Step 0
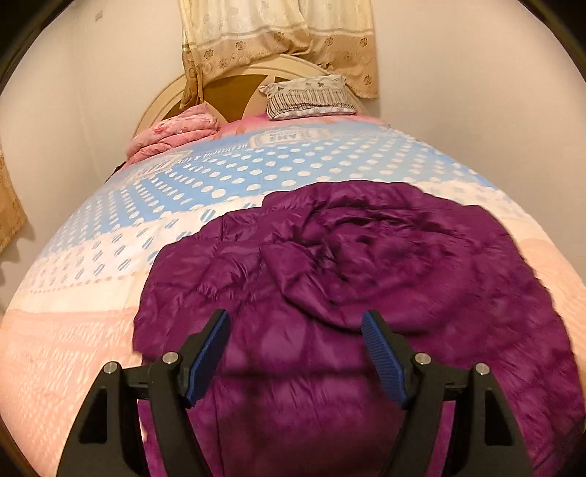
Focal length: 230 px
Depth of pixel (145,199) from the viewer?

About 50.5 cm

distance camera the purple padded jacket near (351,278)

About 16.9 cm

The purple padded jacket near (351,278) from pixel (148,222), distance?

About 42.6 cm

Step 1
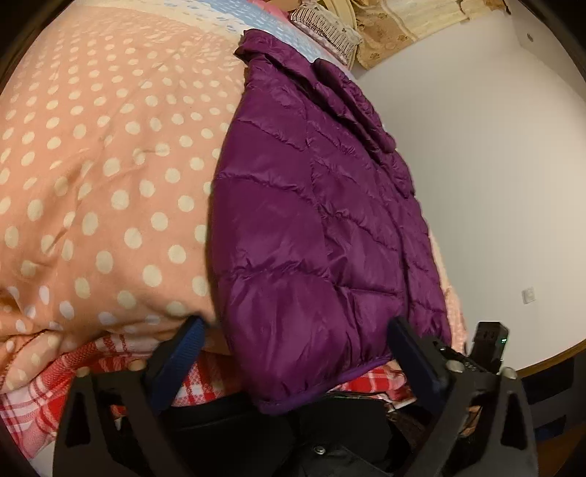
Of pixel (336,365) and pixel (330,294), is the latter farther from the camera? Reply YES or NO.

YES

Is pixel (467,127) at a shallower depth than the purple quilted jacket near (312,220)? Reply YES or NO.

NO

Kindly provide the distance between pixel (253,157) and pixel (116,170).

About 9.1 cm

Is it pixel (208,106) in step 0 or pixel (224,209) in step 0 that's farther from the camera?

Pixel (208,106) in step 0

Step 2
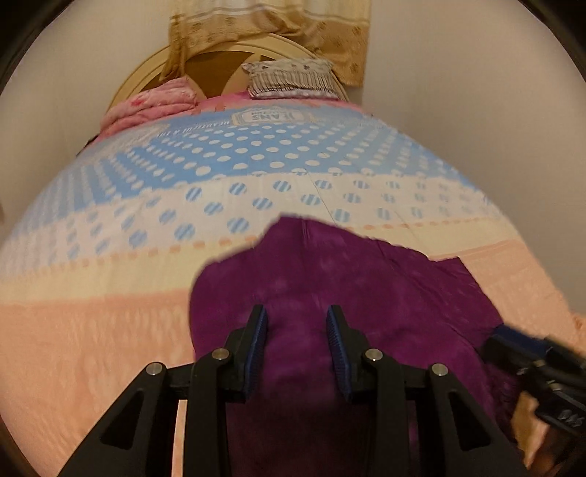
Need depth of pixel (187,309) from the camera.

About 19.7 cm

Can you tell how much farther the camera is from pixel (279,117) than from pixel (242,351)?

About 65.1 cm

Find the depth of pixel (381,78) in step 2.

About 132.0 cm

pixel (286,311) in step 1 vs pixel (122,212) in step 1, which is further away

Pixel (286,311) in step 1

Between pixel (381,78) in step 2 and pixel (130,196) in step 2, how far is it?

About 193.5 cm

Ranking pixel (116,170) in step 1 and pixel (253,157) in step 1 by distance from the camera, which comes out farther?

Pixel (253,157) in step 1

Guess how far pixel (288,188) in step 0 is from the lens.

About 42.0 cm

